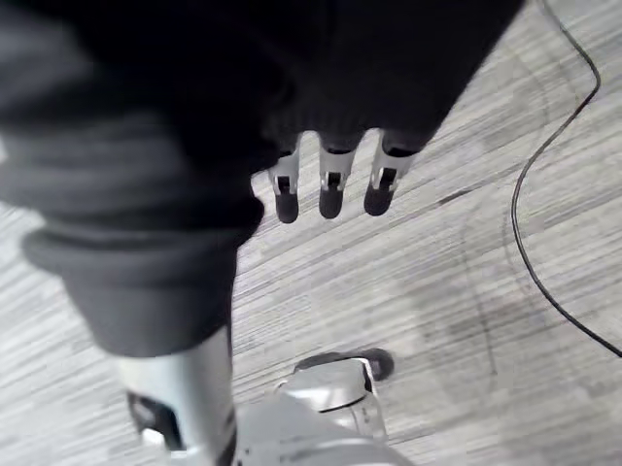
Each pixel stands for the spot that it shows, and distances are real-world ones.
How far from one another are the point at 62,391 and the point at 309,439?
2.826 feet

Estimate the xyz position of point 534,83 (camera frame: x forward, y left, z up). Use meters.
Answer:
(0.508, -0.402, 0.283)

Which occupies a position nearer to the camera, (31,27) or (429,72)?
(31,27)

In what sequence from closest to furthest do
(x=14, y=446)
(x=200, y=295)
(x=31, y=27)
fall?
1. (x=31, y=27)
2. (x=200, y=295)
3. (x=14, y=446)

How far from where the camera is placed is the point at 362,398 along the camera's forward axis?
0.349 m

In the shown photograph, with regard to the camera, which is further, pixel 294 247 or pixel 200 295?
pixel 294 247

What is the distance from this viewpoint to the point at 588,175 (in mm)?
460

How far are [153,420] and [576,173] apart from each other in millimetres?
636

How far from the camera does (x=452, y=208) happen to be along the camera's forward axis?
0.512 metres

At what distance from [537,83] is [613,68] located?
0.115m

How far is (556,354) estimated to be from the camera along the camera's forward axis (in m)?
0.434

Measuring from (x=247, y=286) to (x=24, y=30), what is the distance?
0.588 m

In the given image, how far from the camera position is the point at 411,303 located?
1.650 ft

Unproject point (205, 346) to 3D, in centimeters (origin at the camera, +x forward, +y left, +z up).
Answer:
(6.6, 2.2, -2.3)

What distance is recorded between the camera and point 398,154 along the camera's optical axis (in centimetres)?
13.3

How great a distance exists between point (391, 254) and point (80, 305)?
51.0 centimetres

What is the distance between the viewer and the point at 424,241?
51.6cm

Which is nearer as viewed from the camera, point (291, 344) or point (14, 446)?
point (291, 344)

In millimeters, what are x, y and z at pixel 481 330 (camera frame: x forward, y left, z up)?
(467, -283, -136)

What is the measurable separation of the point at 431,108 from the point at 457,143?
534 mm

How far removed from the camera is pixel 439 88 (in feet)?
0.243

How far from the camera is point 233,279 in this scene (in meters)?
0.069

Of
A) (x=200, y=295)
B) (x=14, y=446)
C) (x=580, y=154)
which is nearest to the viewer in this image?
(x=200, y=295)
